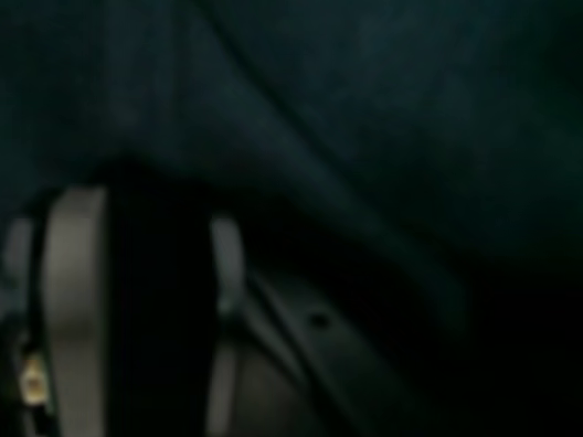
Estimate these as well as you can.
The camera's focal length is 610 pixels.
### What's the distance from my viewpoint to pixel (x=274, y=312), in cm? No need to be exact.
9

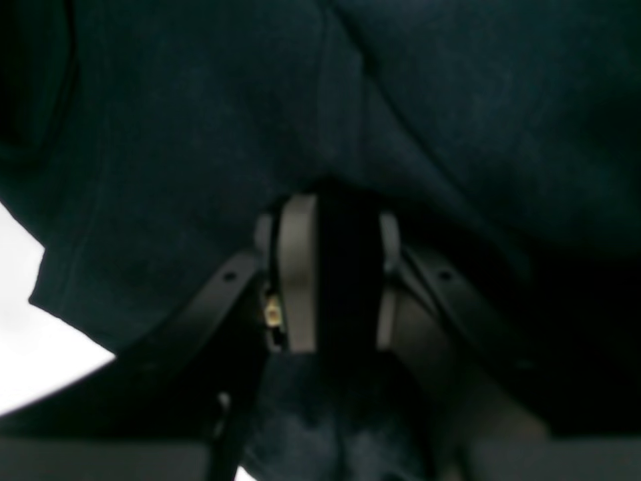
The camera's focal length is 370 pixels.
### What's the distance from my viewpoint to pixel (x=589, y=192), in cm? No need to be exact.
8

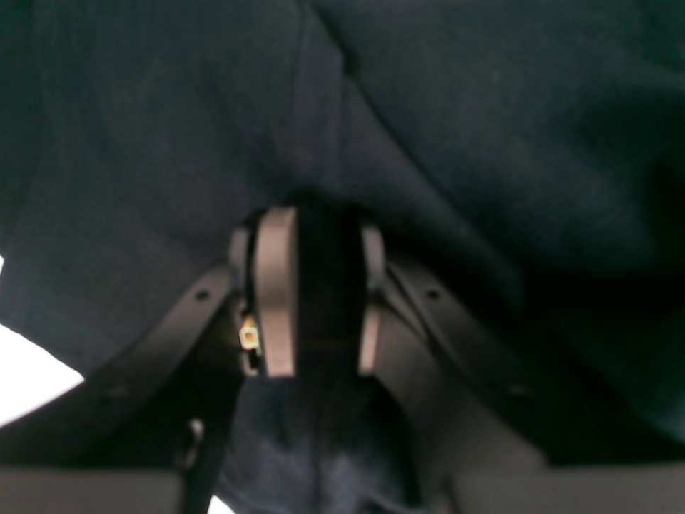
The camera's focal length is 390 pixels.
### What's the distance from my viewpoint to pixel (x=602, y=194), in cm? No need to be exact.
9

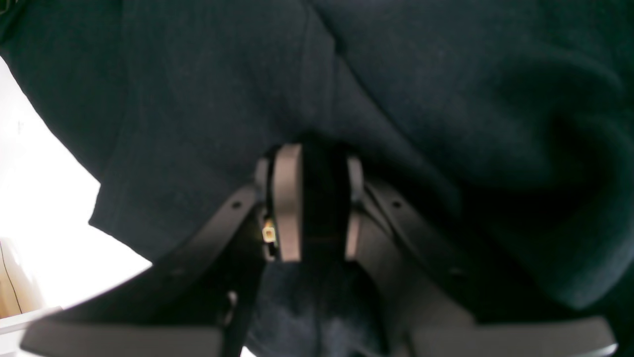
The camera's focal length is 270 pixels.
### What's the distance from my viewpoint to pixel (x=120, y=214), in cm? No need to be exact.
14

